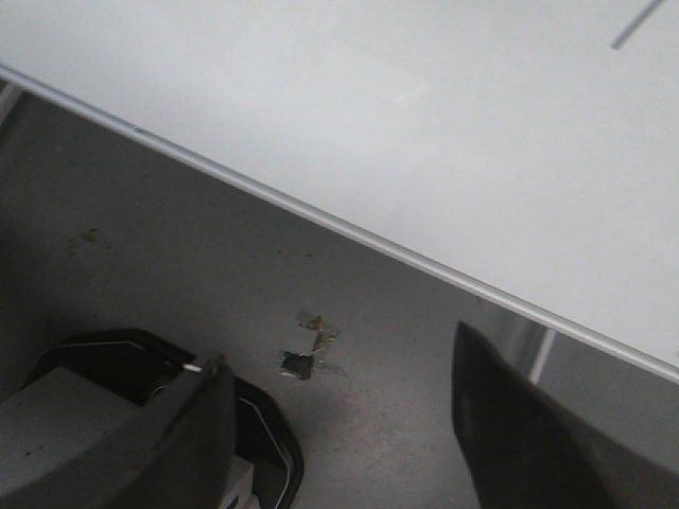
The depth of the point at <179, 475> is 8.1 cm.
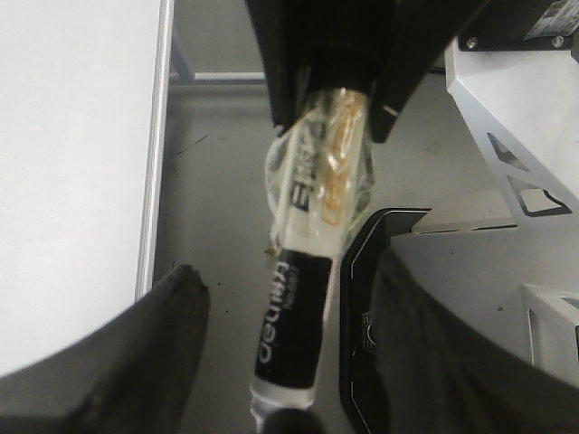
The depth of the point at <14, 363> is 31.5 cm.
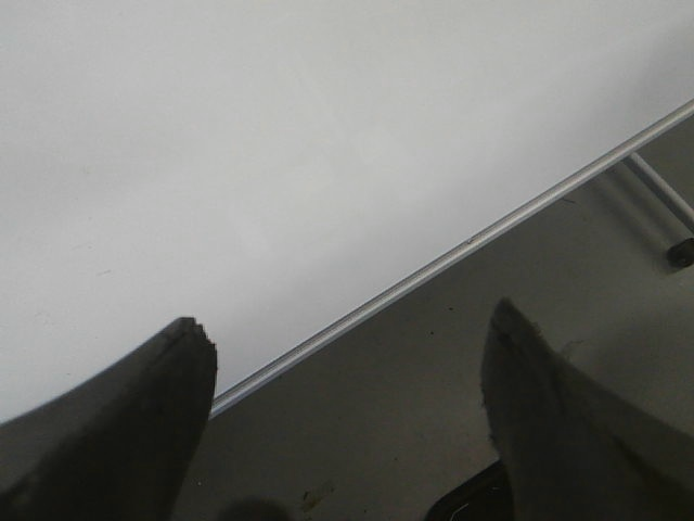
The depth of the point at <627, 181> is 125.7 cm.
